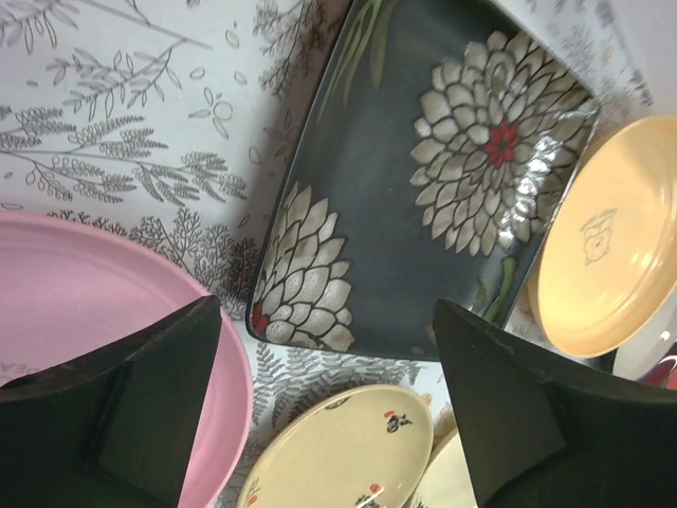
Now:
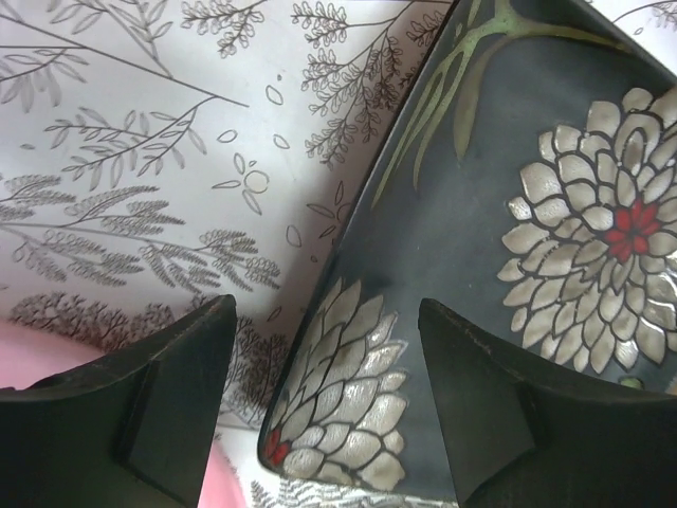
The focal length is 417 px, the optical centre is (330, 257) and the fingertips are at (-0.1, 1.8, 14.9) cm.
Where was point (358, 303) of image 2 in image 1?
[309, 204]
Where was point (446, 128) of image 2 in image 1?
[365, 64]
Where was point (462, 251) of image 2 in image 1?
[383, 162]
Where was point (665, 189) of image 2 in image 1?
[522, 111]
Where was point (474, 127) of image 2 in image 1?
[385, 63]
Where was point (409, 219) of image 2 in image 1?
[343, 137]
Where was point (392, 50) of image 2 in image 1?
[320, 3]
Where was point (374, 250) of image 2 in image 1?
[319, 164]
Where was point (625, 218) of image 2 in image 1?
[497, 134]
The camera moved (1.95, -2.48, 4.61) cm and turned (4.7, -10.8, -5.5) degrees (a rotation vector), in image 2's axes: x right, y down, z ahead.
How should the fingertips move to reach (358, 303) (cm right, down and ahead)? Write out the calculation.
Match in image 1: (309, 204)
Lens distortion: small
With the camera's turn undone = (309, 204) rotated by (-4.7, 10.8, 5.5) degrees = (391, 240)
Disparity in y = 240 - 303 = -63 px
Pixels from centre = 240 - 257 = -17 px
Depth = (focal length · move down - pixels from centre · move ahead) / disparity = (417 · (-2.48) - (-17) · 4.61) / (-63) = (-1034.16 - (-78.37)) / (-63) = -955.79 / (-63) = 15.2 cm
Right of the camera = (x - centre x) · depth / focal length = (358 - 330) · 15.2 / 417 = 1.0 cm
Down from the camera = (y - centre y) · depth / focal length = (303 - 257) · 15.2 / 417 = 1.7 cm
From the fingertips = (right, down, depth) - fingertips = (1.0, 1.7, 15.2) - (-0.1, 1.8, 14.9) = (1.1, -0.1, 0.3) cm
Would closing now pinch that exact spot? yes
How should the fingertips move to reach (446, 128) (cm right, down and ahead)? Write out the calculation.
Match in image 1: (365, 64)
Lens distortion: small
With the camera's turn undone = (365, 64) rotated by (-4.7, 10.8, 5.5) degrees = (461, 106)
Disparity in y = 106 - 128 = -22 px
Pixels from centre = 106 - 257 = -151 px
Depth = (focal length · move down - pixels from centre · move ahead) / disparity = (417 · (-2.48) - (-151) · 4.61) / (-22) = (-1034.16 - (-696.11)) / (-22) = -338.05 / (-22) = 15.4 cm
Right of the camera = (x - centre x) · depth / focal length = (446 - 330) · 15.4 / 417 = 4.3 cm
Down from the camera = (y - centre y) · depth / focal length = (128 - 257) · 15.4 / 417 = -4.8 cm
From the fingertips = (right, down, depth) - fingertips = (4.3, -4.8, 15.4) - (-0.1, 1.8, 14.9) = (4.4, -6.6, 0.5) cm
Would closing now pinch that exact spot? no
